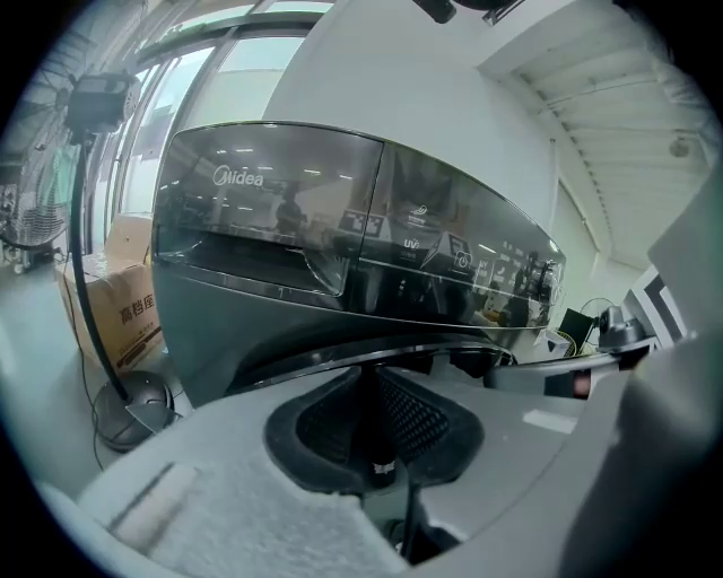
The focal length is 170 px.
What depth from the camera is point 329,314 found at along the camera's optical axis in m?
0.134

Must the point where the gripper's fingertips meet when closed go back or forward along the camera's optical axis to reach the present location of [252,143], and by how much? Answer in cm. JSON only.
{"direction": "back", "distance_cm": 2.1}

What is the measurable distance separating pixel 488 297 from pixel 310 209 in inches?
7.11

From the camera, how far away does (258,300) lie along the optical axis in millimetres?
124

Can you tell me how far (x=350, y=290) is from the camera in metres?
0.129

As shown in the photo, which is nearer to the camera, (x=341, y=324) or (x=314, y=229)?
(x=314, y=229)

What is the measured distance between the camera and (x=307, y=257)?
0.388ft

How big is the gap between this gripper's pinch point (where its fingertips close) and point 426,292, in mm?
71

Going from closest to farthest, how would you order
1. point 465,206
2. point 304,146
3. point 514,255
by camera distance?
point 304,146 < point 465,206 < point 514,255

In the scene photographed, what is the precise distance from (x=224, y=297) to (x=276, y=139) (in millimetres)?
130

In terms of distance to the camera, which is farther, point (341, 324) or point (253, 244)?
point (341, 324)

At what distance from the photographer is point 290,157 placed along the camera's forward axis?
3.78 inches

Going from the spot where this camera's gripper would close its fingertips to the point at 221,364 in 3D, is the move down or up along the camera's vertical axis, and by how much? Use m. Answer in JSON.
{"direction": "down", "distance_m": 0.029}

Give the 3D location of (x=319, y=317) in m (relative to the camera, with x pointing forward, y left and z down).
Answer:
(0.134, 0.035, 0.025)

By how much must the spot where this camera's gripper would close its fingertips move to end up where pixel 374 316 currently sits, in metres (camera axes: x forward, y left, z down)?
(0.028, -0.001, -0.029)

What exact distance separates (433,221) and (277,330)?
15.4 centimetres

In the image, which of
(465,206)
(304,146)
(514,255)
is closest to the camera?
(304,146)

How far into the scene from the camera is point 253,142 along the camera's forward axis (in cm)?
8.8

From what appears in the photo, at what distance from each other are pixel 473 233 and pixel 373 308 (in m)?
0.108

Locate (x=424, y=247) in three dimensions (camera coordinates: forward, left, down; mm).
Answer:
(126, -47, -30)

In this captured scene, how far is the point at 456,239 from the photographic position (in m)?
0.128

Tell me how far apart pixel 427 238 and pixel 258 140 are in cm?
14.7

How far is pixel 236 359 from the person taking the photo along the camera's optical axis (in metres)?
0.141

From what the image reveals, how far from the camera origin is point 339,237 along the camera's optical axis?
117 millimetres

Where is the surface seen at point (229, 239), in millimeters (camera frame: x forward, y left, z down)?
(107, 100, -35)

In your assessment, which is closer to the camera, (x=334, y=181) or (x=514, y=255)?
(x=334, y=181)

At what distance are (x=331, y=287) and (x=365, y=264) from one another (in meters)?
0.031
